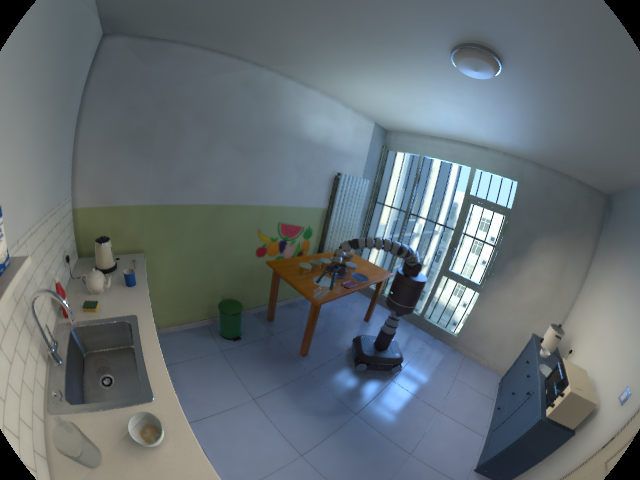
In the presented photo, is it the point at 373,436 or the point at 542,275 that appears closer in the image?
the point at 373,436

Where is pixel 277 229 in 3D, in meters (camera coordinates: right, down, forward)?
(-0.448, -0.111, 2.330)

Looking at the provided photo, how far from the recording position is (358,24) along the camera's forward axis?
782 mm

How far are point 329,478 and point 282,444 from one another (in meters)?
0.42

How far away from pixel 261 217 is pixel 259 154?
614 mm

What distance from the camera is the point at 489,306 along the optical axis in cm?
212.9

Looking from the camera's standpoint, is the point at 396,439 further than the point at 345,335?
No

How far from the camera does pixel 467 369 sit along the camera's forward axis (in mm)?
2044

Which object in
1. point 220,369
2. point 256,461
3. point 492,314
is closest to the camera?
point 256,461

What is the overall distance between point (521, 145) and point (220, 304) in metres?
3.39

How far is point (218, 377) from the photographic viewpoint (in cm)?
152.3

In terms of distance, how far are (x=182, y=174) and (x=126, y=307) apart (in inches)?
42.09

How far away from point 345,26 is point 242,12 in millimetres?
588

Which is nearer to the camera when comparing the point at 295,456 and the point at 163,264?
the point at 295,456

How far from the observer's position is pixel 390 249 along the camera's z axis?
1684 millimetres

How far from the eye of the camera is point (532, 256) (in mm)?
1736

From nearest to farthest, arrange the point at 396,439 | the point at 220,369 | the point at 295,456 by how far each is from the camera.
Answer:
the point at 295,456 < the point at 396,439 < the point at 220,369

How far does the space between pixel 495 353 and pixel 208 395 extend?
323.9 cm

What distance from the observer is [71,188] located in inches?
33.04

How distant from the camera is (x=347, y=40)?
38.22 inches

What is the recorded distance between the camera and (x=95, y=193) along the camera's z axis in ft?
3.29

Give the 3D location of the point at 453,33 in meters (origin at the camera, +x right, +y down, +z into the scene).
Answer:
(0.638, -0.987, 0.601)

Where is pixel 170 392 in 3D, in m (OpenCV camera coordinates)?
(-0.557, 0.568, 0.565)
